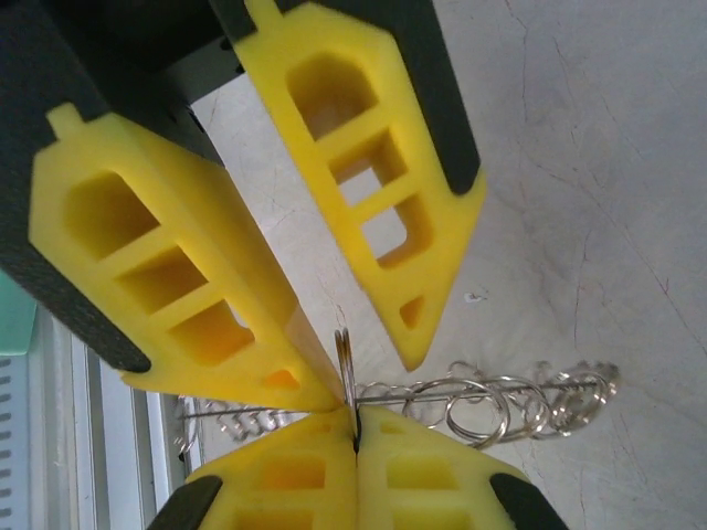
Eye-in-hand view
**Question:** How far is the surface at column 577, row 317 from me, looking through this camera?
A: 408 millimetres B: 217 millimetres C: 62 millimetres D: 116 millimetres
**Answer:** B: 217 millimetres

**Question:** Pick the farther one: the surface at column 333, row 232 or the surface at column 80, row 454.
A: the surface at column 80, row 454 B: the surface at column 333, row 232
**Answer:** A: the surface at column 80, row 454

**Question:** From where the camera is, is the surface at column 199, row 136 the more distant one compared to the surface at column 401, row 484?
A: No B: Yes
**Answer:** B: Yes

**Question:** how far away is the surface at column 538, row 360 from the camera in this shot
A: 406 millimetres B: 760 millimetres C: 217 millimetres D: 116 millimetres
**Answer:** C: 217 millimetres

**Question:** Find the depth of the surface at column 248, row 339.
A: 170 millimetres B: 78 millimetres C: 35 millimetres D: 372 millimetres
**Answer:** B: 78 millimetres

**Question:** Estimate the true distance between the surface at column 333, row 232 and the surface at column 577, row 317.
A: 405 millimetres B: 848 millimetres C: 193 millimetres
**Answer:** C: 193 millimetres

